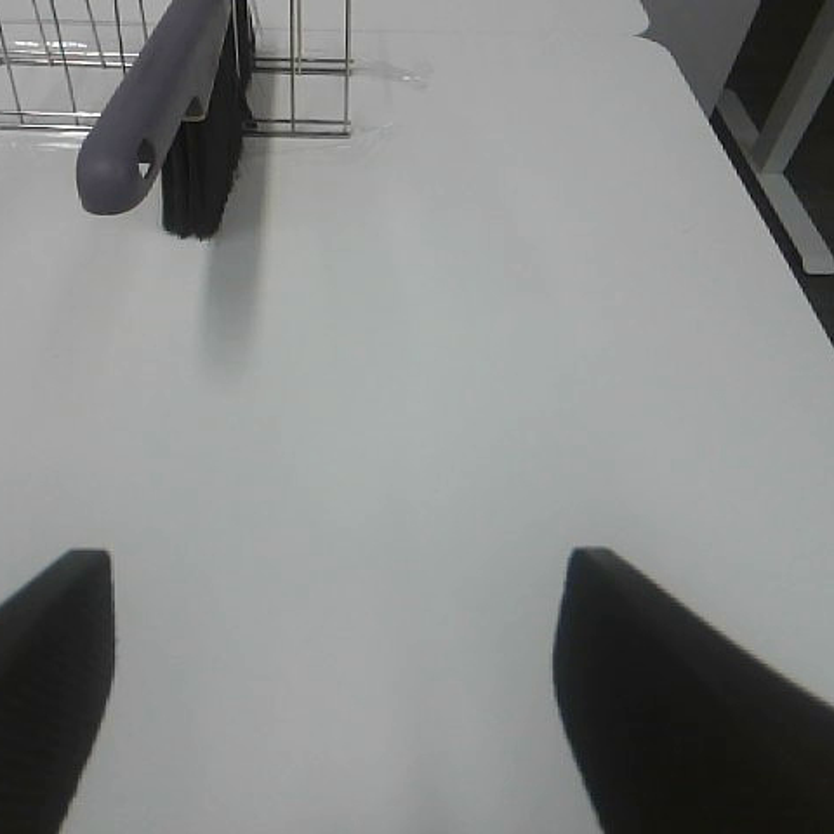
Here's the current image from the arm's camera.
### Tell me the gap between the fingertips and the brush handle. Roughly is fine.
The fingertips are 13 inches from the brush handle.

